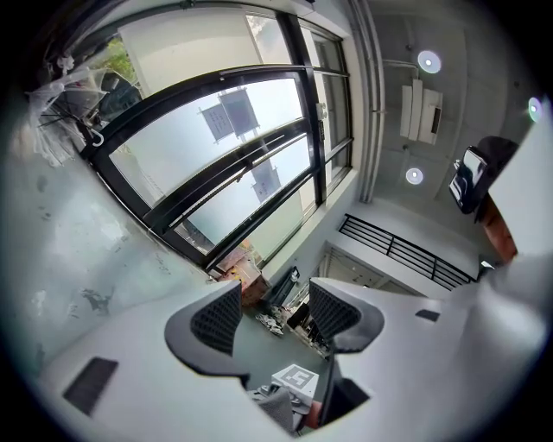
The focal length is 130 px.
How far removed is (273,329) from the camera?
153.8 centimetres

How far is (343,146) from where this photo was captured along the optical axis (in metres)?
2.686

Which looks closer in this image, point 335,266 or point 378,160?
point 378,160

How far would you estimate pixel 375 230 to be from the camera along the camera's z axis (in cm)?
333.1

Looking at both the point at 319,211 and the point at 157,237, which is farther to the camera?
the point at 319,211

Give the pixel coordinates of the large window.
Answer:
(232, 148)

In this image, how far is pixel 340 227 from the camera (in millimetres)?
3830

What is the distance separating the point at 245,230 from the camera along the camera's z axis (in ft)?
5.462

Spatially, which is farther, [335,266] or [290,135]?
[335,266]

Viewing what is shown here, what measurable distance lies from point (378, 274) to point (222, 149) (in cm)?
447.7

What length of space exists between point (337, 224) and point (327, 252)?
1.144 metres

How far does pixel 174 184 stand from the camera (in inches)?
37.80

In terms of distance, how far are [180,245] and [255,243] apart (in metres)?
1.104

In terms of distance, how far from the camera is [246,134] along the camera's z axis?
1.201 metres

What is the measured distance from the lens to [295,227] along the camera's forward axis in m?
2.677

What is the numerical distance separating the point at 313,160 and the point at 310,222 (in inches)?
50.03

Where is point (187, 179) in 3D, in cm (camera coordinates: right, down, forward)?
(-77.9, -37.3, 101.2)

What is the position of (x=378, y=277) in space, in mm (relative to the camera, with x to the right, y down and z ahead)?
(3019, 1661, 3041)
